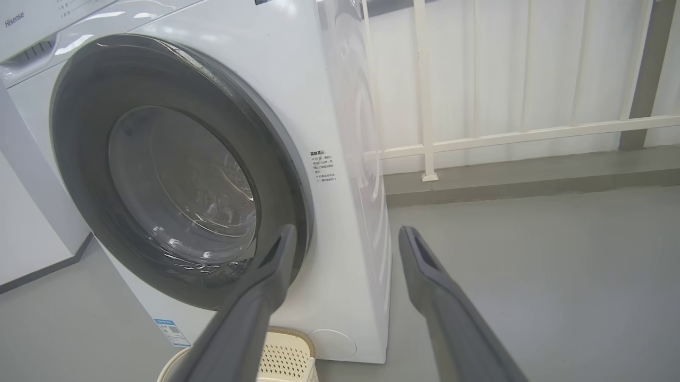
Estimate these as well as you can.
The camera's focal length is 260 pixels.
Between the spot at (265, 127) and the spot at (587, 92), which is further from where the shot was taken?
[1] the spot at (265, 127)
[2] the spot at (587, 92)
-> [2] the spot at (587, 92)
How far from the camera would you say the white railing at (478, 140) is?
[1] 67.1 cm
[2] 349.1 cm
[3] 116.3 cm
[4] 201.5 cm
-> [3] 116.3 cm
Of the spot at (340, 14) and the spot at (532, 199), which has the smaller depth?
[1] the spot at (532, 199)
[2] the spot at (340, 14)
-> [2] the spot at (340, 14)
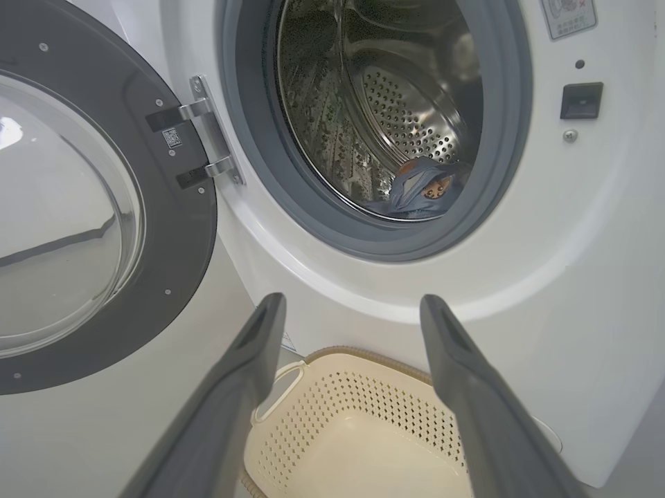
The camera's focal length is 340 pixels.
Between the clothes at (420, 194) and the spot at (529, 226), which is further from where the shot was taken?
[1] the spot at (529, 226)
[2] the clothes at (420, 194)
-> [2] the clothes at (420, 194)
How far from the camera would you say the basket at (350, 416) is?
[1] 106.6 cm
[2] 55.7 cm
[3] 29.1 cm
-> [2] 55.7 cm
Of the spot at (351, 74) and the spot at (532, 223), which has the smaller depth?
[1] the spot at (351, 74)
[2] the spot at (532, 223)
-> [2] the spot at (532, 223)
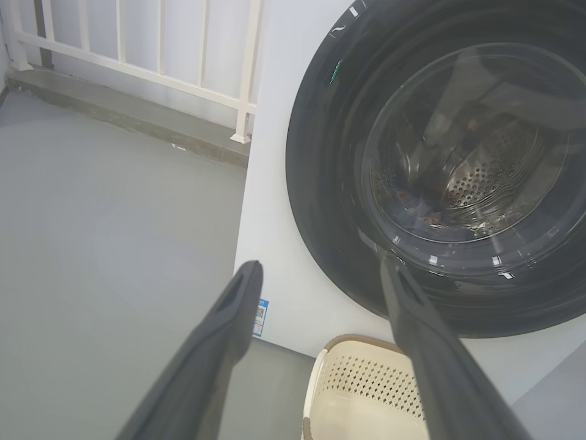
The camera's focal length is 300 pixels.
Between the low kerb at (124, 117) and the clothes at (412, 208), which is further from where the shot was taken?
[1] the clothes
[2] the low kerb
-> [2] the low kerb
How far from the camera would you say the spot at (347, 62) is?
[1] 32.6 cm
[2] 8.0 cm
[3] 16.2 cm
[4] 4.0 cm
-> [1] 32.6 cm
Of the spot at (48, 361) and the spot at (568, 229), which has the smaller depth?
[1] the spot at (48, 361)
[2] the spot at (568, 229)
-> [2] the spot at (568, 229)
